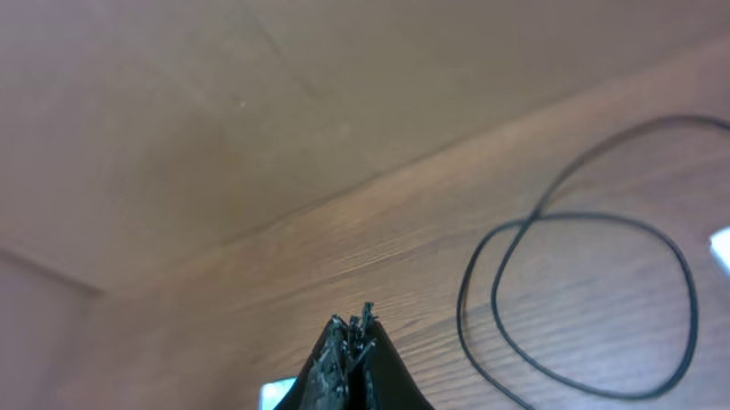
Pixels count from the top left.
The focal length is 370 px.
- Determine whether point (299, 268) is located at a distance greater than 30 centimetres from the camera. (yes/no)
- yes
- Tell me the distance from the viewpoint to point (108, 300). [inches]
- Approximately 36.7 inches.
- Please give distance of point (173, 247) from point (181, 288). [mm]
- It's about 92 millimetres.
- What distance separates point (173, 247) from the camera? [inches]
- 31.5 inches.
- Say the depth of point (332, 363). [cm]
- Approximately 6.8 centimetres.
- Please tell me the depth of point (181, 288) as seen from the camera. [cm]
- 77.4 centimetres or so.
